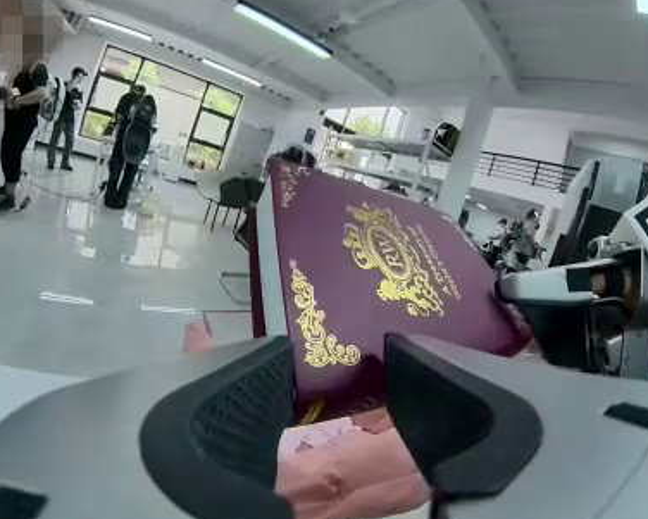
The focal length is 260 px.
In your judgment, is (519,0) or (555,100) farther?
(555,100)

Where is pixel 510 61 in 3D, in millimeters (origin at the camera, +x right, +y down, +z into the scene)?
(1889, -1895, 1747)

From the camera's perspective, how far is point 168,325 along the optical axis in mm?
1578

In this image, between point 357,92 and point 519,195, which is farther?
point 519,195

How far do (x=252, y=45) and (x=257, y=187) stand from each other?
3.27 m

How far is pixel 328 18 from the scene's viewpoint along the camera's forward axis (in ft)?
7.08

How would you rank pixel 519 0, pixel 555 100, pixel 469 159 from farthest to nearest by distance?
pixel 469 159
pixel 555 100
pixel 519 0

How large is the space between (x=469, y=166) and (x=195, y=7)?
14.025 feet

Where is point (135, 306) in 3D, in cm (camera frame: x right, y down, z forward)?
(-127.5, 36.2, 159.7)

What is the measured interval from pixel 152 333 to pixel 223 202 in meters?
2.24

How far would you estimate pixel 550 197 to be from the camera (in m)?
6.17

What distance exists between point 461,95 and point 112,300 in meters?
4.10

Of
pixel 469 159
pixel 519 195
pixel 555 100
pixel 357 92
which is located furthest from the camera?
pixel 519 195

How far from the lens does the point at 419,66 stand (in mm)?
2620

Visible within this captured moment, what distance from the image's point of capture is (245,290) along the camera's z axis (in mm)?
2318

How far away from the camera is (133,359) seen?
123.2 centimetres

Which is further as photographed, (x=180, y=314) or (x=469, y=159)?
(x=469, y=159)

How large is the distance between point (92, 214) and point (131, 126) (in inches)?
45.15

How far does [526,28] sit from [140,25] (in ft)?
18.18

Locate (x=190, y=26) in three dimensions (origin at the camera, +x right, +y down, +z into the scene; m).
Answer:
(-2.296, -3.688, 2.952)

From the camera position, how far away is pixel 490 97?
7.646 feet

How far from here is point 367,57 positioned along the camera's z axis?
2.84 metres

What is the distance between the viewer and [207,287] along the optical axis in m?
2.19
